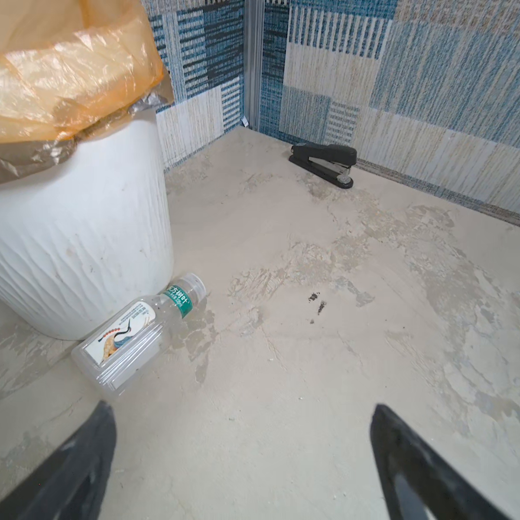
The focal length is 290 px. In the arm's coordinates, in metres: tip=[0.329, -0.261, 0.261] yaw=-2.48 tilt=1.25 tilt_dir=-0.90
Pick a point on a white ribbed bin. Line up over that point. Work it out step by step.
White ribbed bin: pixel (63, 237)
Where the gripper would land: (246, 511)
Offset right in the picture ~ -0.154 m
Offset up in the picture ~ 0.158 m
Picture right, in the arm's axes = (cos(yaw), sin(yaw)) = (cos(-2.48), sin(-2.48)) = (-0.789, -0.614)
Picture up, in the arm's axes = (-sin(yaw), cos(yaw)) = (0.614, -0.789)
Move = offset right * picture right + offset up * picture up = -0.154 * (-0.789, -0.614) + 0.158 * (0.614, -0.789) = (0.219, -0.030) m
Target = tip + move = (0.329, -0.261) + (0.219, -0.030) = (0.548, -0.291) m
Distance to move = sqrt(0.219**2 + (-0.030)**2) = 0.221 m
Lined up to begin with (within 0.02 m)? 0.221 >= 0.02, so no
